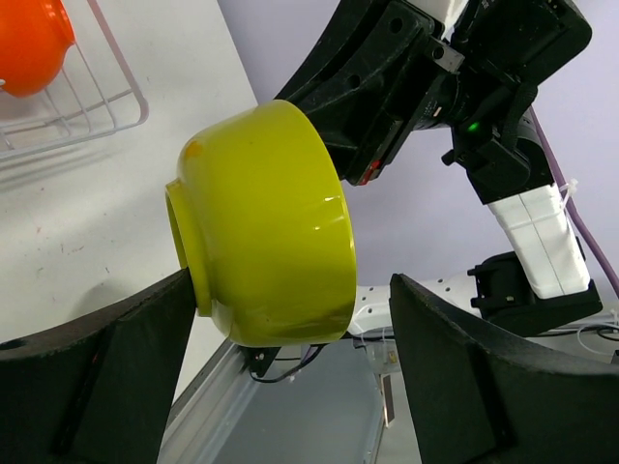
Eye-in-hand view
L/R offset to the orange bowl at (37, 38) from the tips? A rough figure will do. left by 20 cm
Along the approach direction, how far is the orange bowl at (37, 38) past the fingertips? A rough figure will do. 21 cm
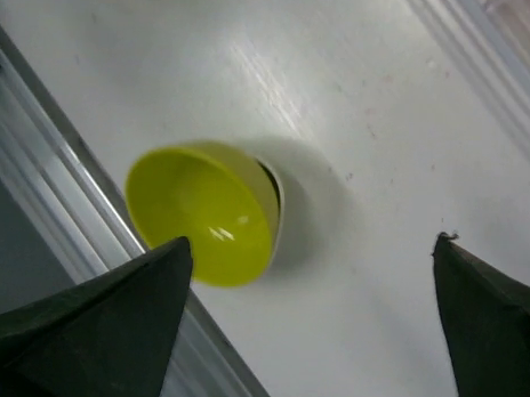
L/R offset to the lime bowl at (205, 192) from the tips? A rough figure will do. left by 9 cm
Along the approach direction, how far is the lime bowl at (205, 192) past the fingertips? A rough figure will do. 14 cm
